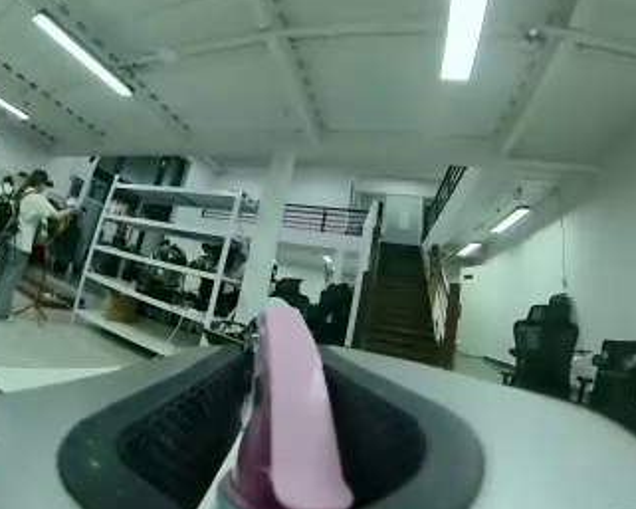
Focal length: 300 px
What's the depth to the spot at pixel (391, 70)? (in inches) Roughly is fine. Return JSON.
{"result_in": 88}

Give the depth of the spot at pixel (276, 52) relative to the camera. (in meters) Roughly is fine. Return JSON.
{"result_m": 2.01}

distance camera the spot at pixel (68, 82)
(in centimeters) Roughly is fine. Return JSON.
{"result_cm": 248}

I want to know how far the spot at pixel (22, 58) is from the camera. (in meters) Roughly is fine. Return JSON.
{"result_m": 1.96}

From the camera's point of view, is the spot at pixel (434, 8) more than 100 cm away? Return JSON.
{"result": true}

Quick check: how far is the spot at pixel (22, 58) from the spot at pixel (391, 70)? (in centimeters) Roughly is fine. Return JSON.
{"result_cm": 410}

